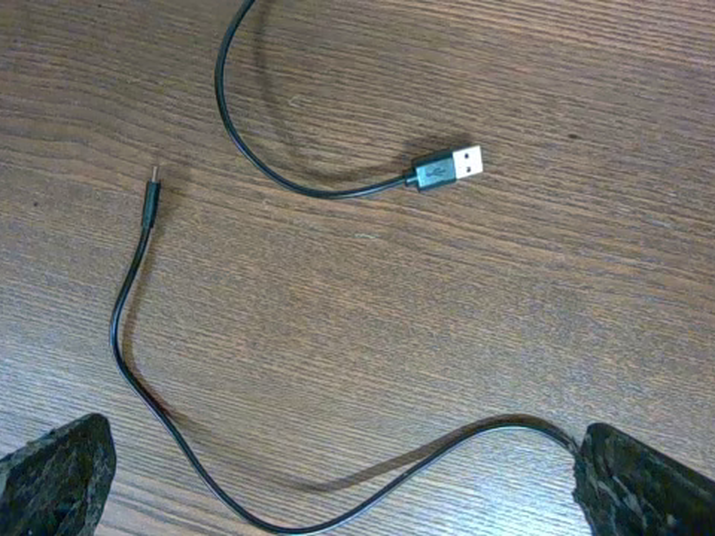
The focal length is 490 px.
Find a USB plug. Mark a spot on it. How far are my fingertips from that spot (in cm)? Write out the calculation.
Where the fingertips would meet: at (349, 445), depth ≈ 9.5 cm
USB plug: at (449, 166), depth ≈ 20.7 cm
Ahead = object depth - fingertip depth = 20.7 - 9.5 = 11.2 cm
Right of the fingertips ≈ 4.2 cm
Down from the fingertips ≈ -7.8 cm
Straight-line distance = √(ahead² + right² + down²) = √(11.2² + 4.2² + (-7.8)²) = 14.3 cm
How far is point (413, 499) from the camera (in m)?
0.217
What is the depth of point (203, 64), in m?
0.223
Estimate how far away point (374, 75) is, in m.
0.218
